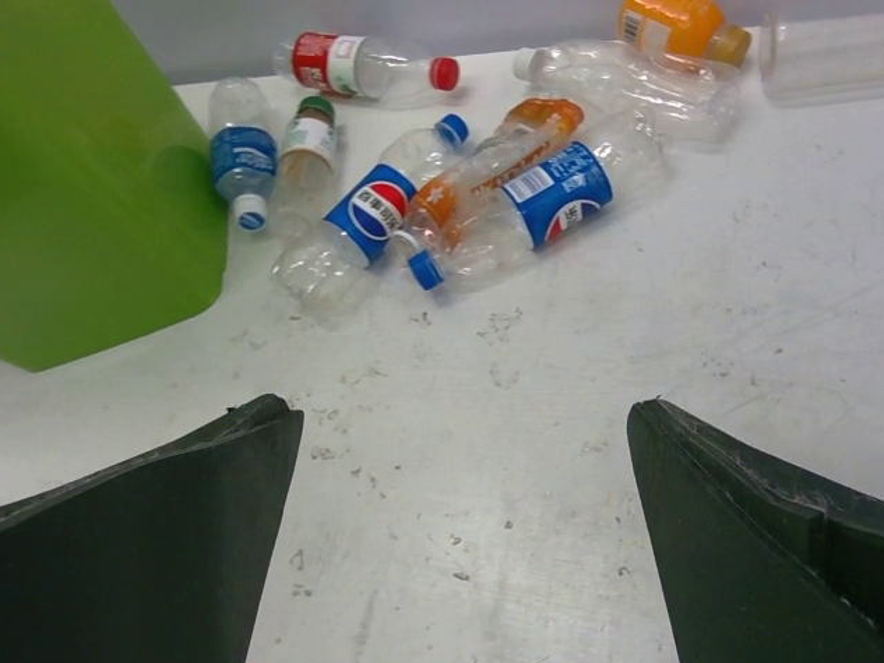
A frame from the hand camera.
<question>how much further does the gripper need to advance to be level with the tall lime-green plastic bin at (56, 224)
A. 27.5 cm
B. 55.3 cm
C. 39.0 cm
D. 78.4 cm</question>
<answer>A</answer>
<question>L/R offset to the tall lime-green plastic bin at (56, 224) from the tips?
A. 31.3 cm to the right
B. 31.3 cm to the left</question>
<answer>B</answer>
